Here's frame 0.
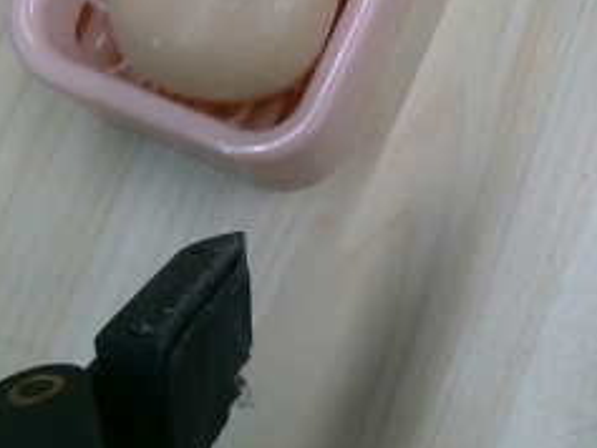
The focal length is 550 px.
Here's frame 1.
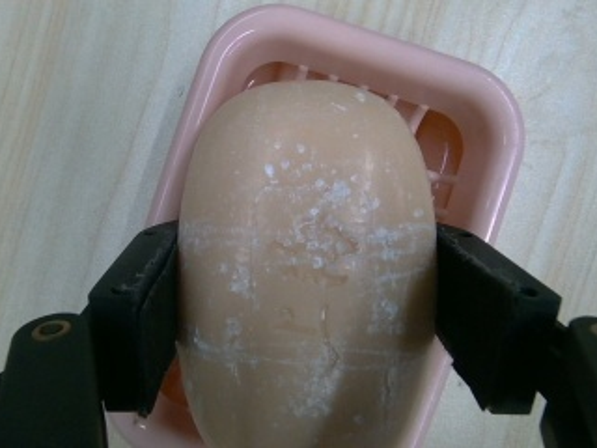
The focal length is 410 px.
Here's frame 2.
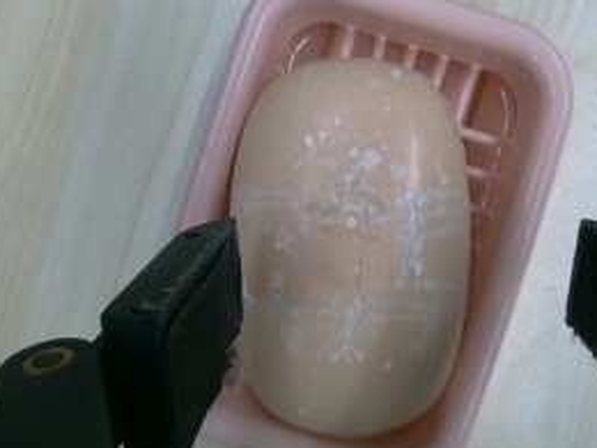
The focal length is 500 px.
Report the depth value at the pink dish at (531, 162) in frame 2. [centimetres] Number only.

11.5

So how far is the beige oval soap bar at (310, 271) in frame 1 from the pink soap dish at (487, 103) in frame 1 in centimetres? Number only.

6.5

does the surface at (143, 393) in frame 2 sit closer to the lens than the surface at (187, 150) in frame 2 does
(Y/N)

Y.

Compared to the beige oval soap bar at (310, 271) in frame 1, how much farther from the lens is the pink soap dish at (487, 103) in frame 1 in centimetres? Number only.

2.8

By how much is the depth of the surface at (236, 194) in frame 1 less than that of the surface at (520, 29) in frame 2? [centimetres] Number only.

3.8

